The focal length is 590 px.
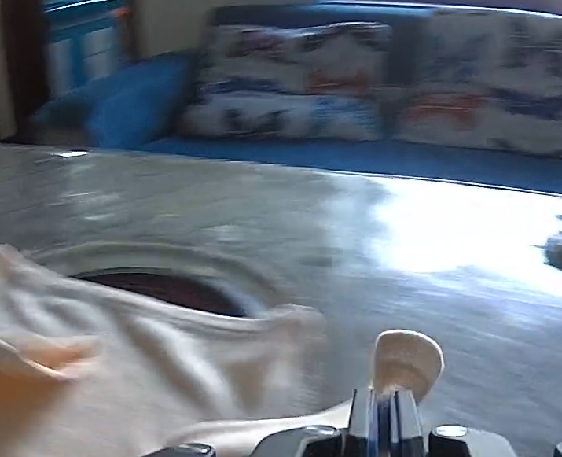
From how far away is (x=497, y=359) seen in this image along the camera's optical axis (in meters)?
0.321

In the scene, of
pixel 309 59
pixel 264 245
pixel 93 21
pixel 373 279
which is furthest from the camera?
pixel 93 21

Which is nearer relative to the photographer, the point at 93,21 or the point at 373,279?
the point at 373,279

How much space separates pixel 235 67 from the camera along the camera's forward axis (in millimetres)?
1875

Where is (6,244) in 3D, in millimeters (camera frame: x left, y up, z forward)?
(257, -11, 502)

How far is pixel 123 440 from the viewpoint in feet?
0.936

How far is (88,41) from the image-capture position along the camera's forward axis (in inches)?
134.40

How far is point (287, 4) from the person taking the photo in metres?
1.948

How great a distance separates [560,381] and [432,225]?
8.19 inches

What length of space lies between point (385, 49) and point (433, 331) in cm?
158.7

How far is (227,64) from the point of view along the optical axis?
6.201 ft

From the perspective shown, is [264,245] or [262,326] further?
[264,245]

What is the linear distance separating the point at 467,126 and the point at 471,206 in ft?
4.028

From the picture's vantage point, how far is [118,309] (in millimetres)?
392

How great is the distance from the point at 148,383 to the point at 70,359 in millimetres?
61

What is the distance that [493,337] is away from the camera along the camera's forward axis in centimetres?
34.2

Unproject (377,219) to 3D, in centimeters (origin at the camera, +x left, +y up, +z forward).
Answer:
(-8.2, 0.8, 49.7)

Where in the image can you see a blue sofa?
[328,156]
